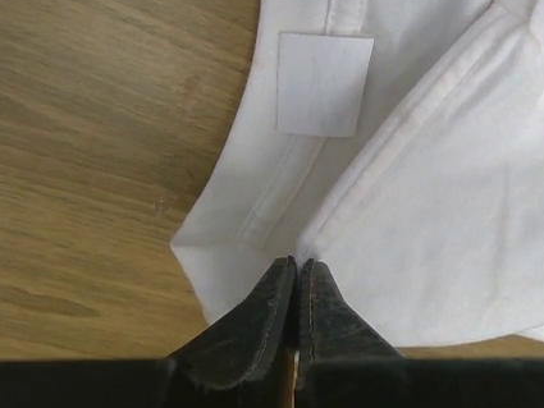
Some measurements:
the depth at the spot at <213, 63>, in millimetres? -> It's roughly 152 millimetres from the lens.
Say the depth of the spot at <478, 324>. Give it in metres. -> It's 0.181 metres away.
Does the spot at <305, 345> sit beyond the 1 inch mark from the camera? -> Yes
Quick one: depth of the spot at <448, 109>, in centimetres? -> The depth is 14.9 centimetres.
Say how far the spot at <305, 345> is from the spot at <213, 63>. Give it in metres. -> roughly 0.098 metres
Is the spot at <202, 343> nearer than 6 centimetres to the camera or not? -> No
